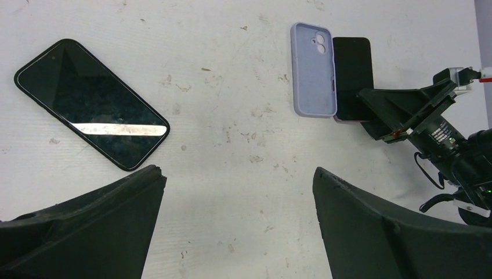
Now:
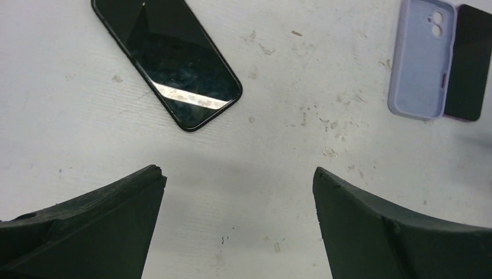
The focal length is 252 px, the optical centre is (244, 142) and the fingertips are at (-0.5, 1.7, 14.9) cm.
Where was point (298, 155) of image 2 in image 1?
[230, 167]
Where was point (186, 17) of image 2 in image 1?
[106, 76]
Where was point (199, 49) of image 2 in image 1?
[124, 100]
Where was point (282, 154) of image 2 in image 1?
[216, 169]
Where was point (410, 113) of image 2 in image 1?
[313, 114]
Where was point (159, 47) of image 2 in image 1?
[87, 106]
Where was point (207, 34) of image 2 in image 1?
[128, 86]
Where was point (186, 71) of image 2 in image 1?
[117, 121]
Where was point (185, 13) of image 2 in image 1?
[104, 73]
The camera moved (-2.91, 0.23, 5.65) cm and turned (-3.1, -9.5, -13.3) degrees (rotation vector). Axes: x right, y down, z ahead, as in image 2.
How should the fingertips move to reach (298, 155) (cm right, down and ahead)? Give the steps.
In image 1: (230, 167)
Lens distortion: small
With the camera's turn undone = (230, 167) rotated by (3.1, 9.5, 13.3) degrees = (268, 154)
Shift in x = 268 - 298 = -30 px
Pixels from centre = 268 - 244 = 24 px
Depth = (focal length * move right - pixels from centre * move ahead) / shift = (252 * (-2.91) - 24 * 5.65) / (-30) = (-733.32 - 135.6) / (-30) = -868.92 / (-30) = 29.0 cm
Right of the camera = (x - centre x) * depth / focal length = (298 - 244) * 29.0 / 252 = 6.2 cm
Down from the camera = (y - centre y) * depth / focal length = (155 - 142) * 29.0 / 252 = 1.5 cm
From the fingertips = (right, down, depth) - fingertips = (6.2, 1.5, 29.0) - (-0.5, 1.7, 14.9) = (6.7, -0.2, 14.1) cm
If I closed now, would that point be between the fingertips? no
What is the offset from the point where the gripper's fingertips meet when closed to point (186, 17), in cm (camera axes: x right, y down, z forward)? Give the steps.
In image 1: (106, 76)
Lens distortion: small
With the camera's turn undone = (106, 76) rotated by (3.1, 9.5, 13.3) degrees = (173, 42)
Shift in y = 42 - 17 = 25 px
Pixels from centre = 42 - 142 = -100 px
Depth = (focal length * move down - pixels from centre * move ahead) / shift = (252 * 0.23 - (-100) * 5.65) / 25 = (57.96 - (-565)) / 25 = 622.96 / 25 = 24.9 cm
Right of the camera: about -5.8 cm
Down from the camera: about -12.5 cm
From the fingertips = (right, down, depth) - fingertips = (-5.8, -12.5, 24.9) - (-0.5, 1.7, 14.9) = (-5.3, -14.2, 10.0) cm
If I closed now, would that point be between the fingertips? no
